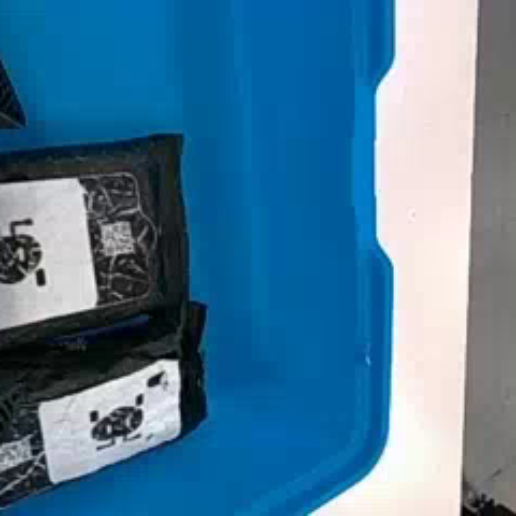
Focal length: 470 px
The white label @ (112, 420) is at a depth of 21.0 centimetres.
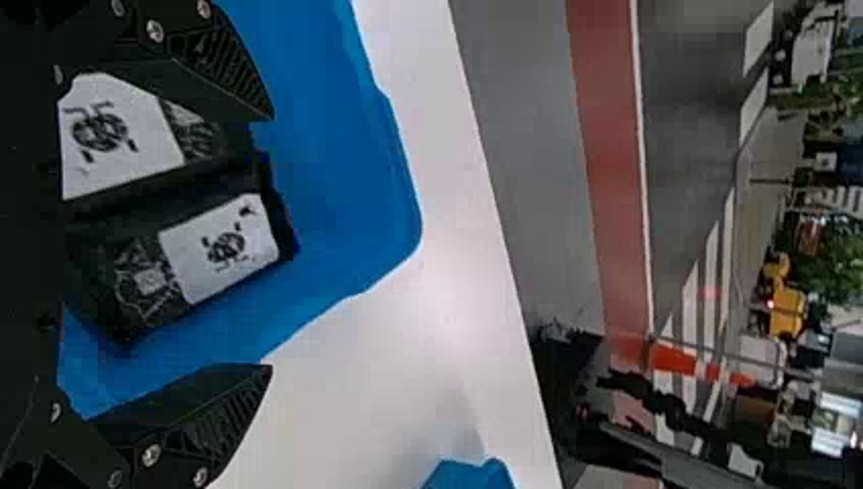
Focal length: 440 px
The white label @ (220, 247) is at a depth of 27.7 centimetres.
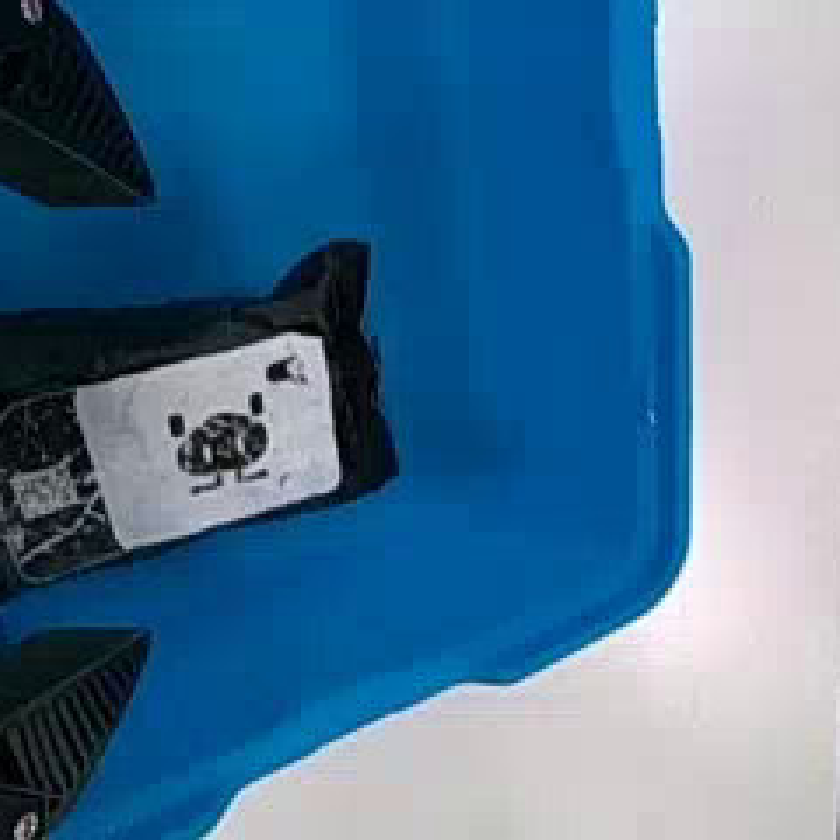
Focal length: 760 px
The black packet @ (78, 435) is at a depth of 19.1 centimetres.
